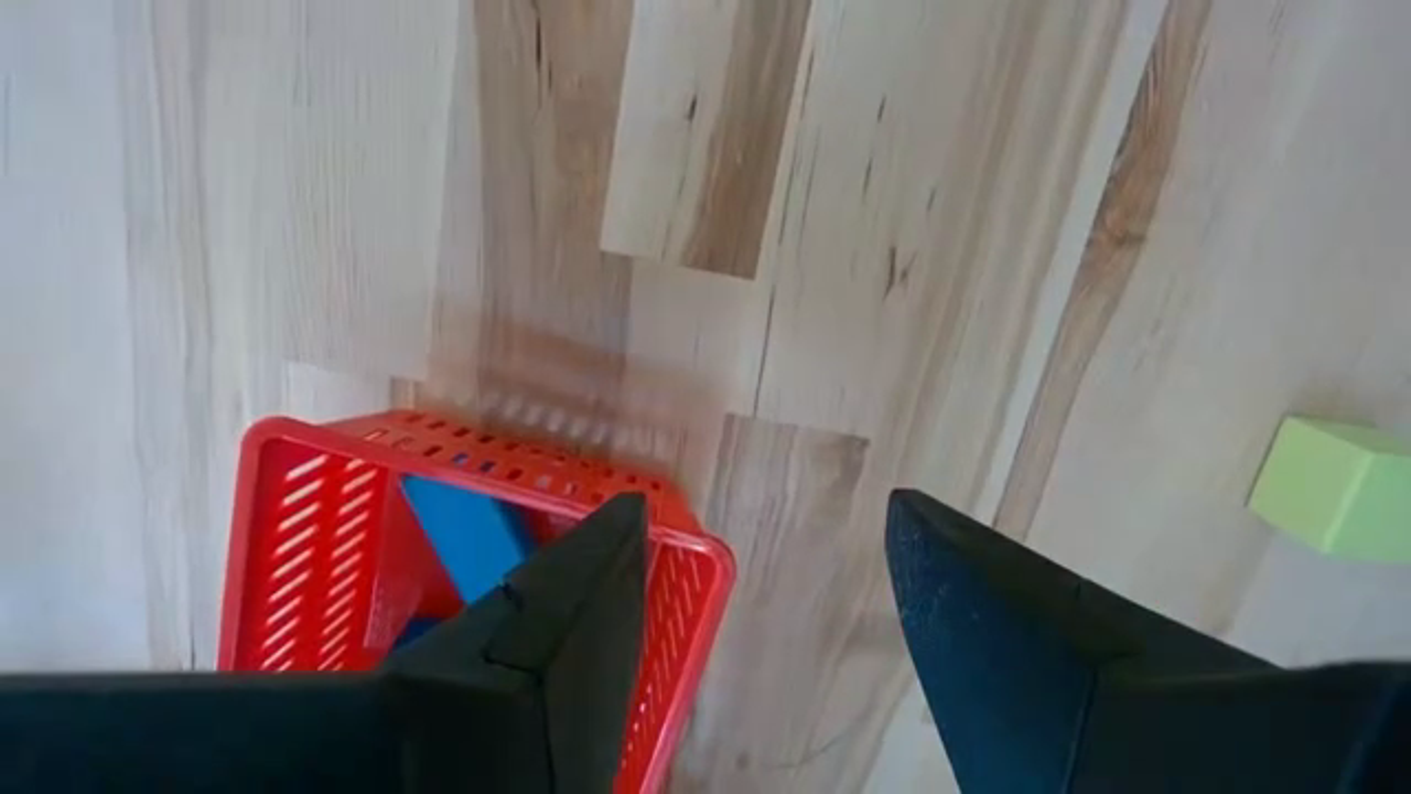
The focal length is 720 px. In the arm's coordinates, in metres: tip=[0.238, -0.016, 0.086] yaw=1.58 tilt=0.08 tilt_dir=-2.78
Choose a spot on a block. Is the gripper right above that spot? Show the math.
Block: pixel (1330, 495)
Spot straight below the gripper: (756, 375)
Gap right in the picture ≈ 0.160 m
Gap up in the picture ≈ -0.030 m
Picture right, in the arm's axes = (cos(yaw), sin(yaw)) = (cos(1.58), sin(1.58)) = (-0.009, 1.000)
Picture up, in the arm's axes = (-sin(yaw), cos(yaw)) = (-1.000, -0.009)
Move = gap right × picture right + gap up × picture up = 0.160 × (-0.009, 1.000) + (-0.030) × (-1.000, -0.009) = (0.029, 0.160) m
Target = tip + move = (0.238, -0.016) + (0.029, 0.160) = (0.267, 0.144) m
Distance to move = √(0.029² + 0.160²) = 0.163 m
Lined up (within 0.02 m)? 0.163 ≥ 0.02, so no
